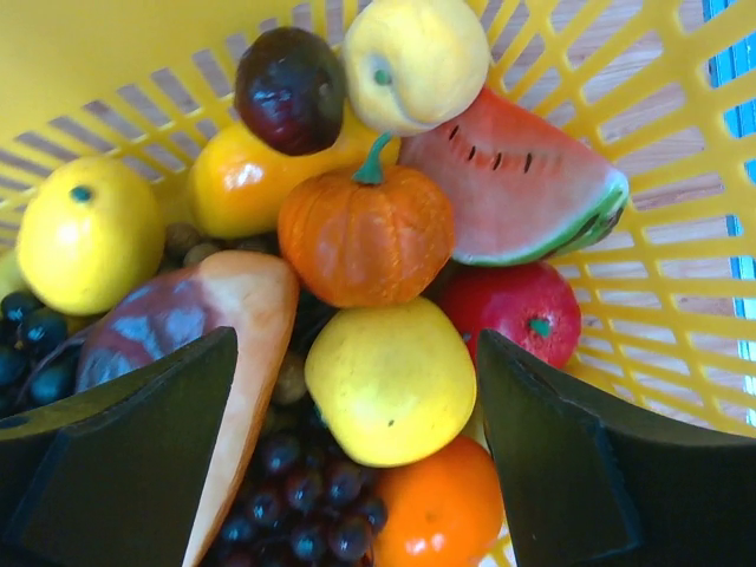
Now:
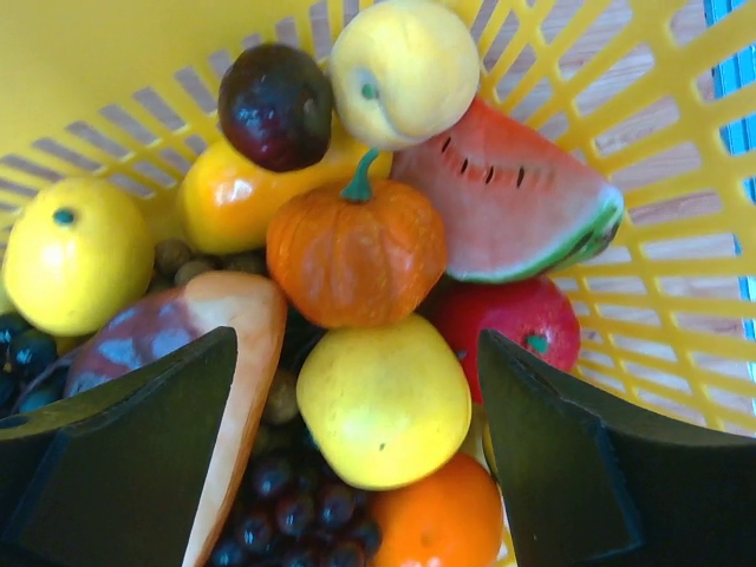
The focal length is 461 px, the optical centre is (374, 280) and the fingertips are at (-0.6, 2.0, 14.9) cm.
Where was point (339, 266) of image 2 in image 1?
[352, 246]
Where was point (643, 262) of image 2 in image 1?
[645, 247]
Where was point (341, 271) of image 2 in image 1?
[355, 250]
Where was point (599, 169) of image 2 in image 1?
[605, 155]
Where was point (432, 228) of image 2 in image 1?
[442, 211]
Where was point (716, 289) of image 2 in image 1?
[716, 271]
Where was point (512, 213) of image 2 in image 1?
[519, 197]
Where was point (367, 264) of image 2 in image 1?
[380, 244]
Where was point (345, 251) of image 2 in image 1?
[359, 230]
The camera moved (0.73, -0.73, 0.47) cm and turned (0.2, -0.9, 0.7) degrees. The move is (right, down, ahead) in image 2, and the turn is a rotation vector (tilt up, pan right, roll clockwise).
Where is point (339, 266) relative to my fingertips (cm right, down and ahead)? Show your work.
Match in image 1: (352, 246)
Lens distortion: small
Corrected for the turn = (352, 246) rotated by (-0.2, 0.9, -0.7) degrees = (359, 248)
Shift in x = 359 − 339 = 20 px
Pixels from centre = 359 − 374 = -15 px
Depth = (focal length × move right − pixels from centre × move ahead) ÷ shift = (461 × 0.73 − (-15) × 0.47) ÷ 20 = (336.53 − (-7.05)) ÷ 20 = 343.58 ÷ 20 = 17.2 cm
Right of the camera = (x − centre x) × depth ÷ focal length = (339 − 374) × 17.2 ÷ 461 = -1.3 cm
Down from the camera = (y − centre y) × depth ÷ focal length = (266 − 280) × 17.2 ÷ 461 = -0.5 cm
From the fingertips = (right, down, depth) − fingertips = (-1.3, -0.5, 17.2) − (-0.6, 2.0, 14.9) = (-0.7, -2.5, 2.3) cm
Would closing now pinch that exact spot? no
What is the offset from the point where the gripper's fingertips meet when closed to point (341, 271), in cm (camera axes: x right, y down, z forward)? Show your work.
Match in image 1: (355, 250)
Lens distortion: small
Corrected for the turn = (355, 250) rotated by (-0.2, 0.9, -0.7) degrees = (362, 252)
Shift in x = 362 − 341 = 21 px
Pixels from centre = 362 − 374 = -12 px
Depth = (focal length × move right − pixels from centre × move ahead) ÷ shift = (461 × 0.73 − (-12) × 0.47) ÷ 21 = (336.53 − (-5.64)) ÷ 21 = 342.17 ÷ 21 = 16.3 cm
Right of the camera = (x − centre x) × depth ÷ focal length = (341 − 374) × 16.3 ÷ 461 = -1.2 cm
Down from the camera = (y − centre y) × depth ÷ focal length = (271 − 280) × 16.3 ÷ 461 = -0.3 cm
From the fingertips = (right, down, depth) − fingertips = (-1.2, -0.3, 16.3) − (-0.6, 2.0, 14.9) = (-0.6, -2.3, 1.4) cm
Would closing now pinch that exact spot? no
